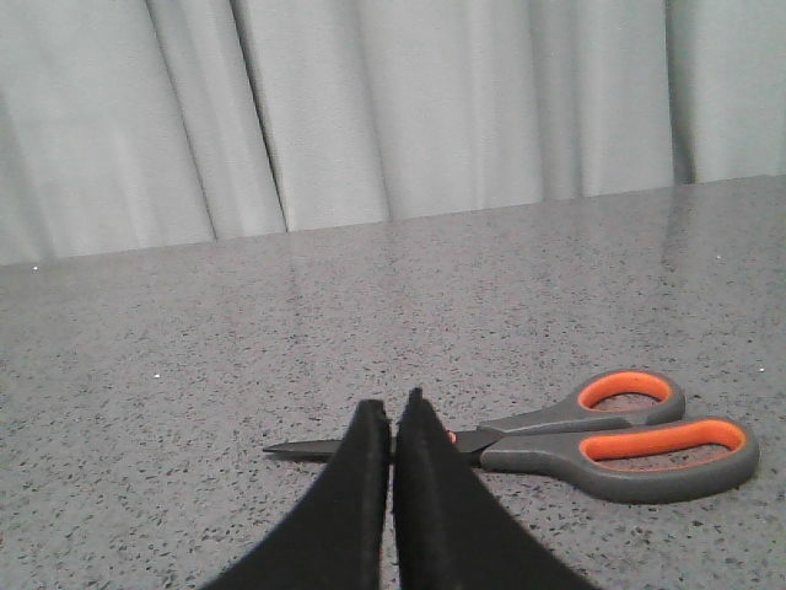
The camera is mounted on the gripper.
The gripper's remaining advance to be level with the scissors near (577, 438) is 110 mm.
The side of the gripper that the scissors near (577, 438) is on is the right.
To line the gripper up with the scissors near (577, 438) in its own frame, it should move 77 mm to the right and 79 mm down.
